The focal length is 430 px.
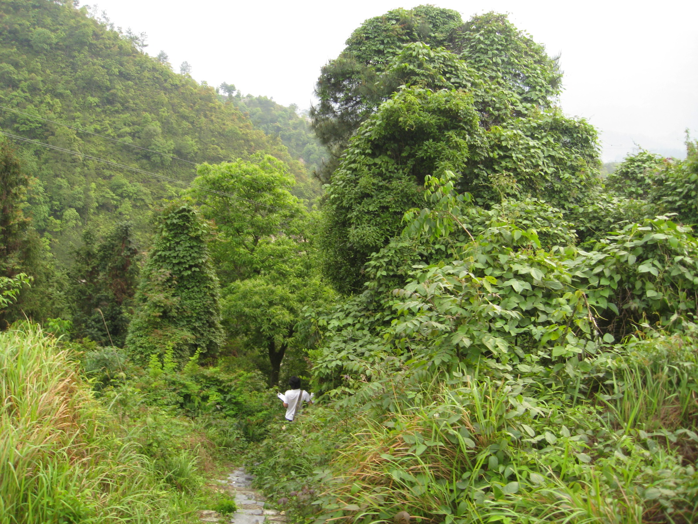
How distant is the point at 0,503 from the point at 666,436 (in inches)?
151

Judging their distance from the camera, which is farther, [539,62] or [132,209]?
[132,209]

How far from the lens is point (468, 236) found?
6008 mm

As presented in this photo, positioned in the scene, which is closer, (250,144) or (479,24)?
(479,24)

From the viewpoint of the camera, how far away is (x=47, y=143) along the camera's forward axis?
36.9 metres

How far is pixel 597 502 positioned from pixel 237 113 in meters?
53.9

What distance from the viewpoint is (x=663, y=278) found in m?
3.50

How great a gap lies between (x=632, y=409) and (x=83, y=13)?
67.5 meters

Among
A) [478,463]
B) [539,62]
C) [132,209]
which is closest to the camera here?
[478,463]

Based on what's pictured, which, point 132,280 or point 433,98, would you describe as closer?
point 433,98

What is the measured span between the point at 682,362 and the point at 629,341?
0.86 m

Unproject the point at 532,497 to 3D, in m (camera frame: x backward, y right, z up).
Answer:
(-2.22, 0.96, -1.23)

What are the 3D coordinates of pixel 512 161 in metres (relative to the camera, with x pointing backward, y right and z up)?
(-7.88, 3.03, 1.86)

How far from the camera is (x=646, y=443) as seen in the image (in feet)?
8.00

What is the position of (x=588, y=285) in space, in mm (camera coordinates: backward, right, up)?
(-3715, 2088, -203)

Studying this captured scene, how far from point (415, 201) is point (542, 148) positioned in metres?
3.17

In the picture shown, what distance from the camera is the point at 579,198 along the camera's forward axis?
8.59 meters

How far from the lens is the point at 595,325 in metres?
3.26

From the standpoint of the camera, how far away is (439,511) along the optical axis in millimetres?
2439

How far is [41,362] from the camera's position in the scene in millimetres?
3637

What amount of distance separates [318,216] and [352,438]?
17687 millimetres

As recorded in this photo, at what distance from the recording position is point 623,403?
2.76 meters

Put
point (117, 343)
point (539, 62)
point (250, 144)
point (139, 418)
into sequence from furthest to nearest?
point (250, 144) → point (117, 343) → point (539, 62) → point (139, 418)
